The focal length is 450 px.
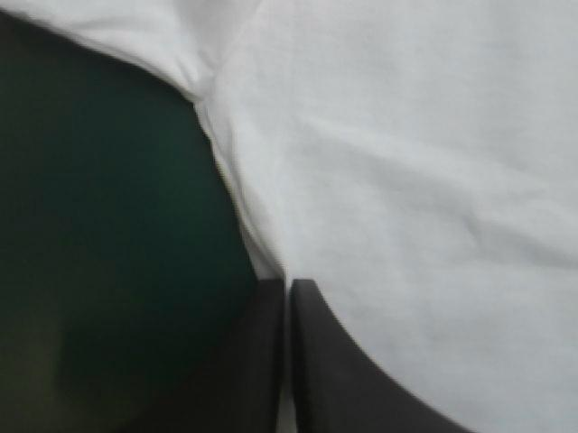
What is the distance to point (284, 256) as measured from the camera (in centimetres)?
11.8

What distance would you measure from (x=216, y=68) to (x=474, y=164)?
76 millimetres

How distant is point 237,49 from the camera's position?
12.2 cm

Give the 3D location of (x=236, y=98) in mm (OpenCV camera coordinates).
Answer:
(-13, -26, 120)

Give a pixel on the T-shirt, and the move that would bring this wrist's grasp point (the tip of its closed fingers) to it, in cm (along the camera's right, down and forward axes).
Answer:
(406, 180), offset (3.2, -3.5, 0.2)

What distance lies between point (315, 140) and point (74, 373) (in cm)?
8.6

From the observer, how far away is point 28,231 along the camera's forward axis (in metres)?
0.114

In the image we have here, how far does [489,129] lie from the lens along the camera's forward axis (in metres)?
0.127

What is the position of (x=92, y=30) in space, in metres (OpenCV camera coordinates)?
(-0.050, -0.043, 0.117)

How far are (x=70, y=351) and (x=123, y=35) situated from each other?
8.2 centimetres

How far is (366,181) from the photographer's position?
0.401ft

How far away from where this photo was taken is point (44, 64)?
0.383 feet

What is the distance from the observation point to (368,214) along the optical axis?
0.399 feet

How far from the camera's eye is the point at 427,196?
12.3cm

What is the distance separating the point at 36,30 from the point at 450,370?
141mm
